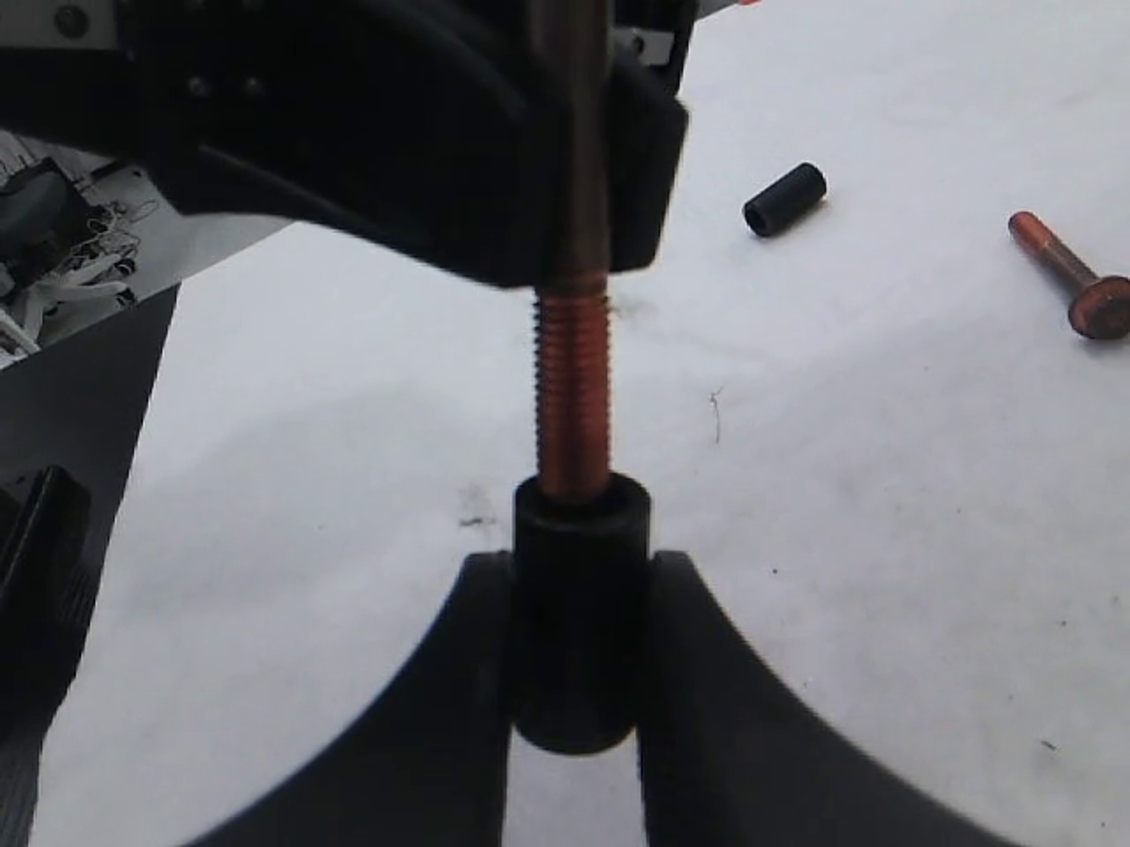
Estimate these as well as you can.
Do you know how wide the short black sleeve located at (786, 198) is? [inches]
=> 0.8 inches
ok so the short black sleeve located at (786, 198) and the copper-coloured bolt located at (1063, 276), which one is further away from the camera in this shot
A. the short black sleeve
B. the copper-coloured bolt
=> A
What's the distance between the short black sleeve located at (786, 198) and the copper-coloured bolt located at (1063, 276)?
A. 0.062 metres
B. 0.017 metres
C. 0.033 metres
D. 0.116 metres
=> D
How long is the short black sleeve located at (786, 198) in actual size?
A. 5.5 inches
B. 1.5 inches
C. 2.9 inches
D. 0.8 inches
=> B
